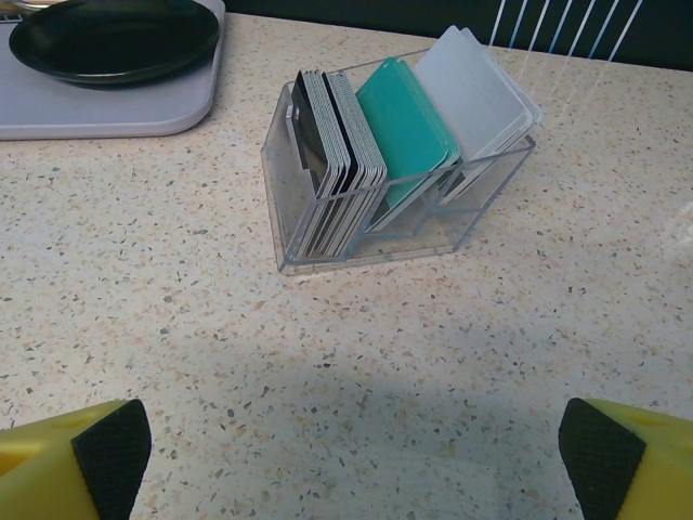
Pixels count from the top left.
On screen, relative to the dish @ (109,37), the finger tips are lower.
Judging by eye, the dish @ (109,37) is 0.341 m from the camera.
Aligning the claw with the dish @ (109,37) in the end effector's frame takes 0.197 m left and 0.087 m up.
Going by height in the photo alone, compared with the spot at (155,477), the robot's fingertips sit higher.
